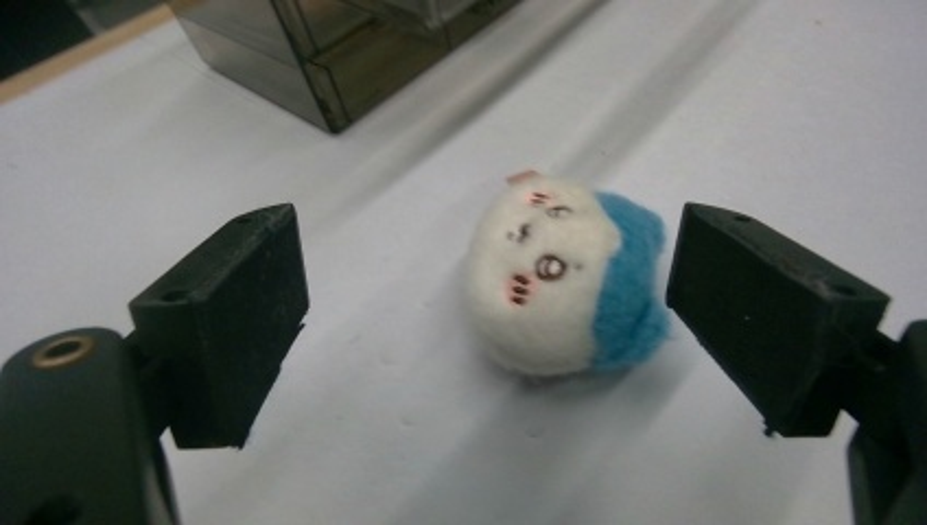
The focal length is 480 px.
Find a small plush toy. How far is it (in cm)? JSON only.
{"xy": [567, 311], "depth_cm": 11.7}
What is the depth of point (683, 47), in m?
0.227
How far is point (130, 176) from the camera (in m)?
0.230
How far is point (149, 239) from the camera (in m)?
0.200
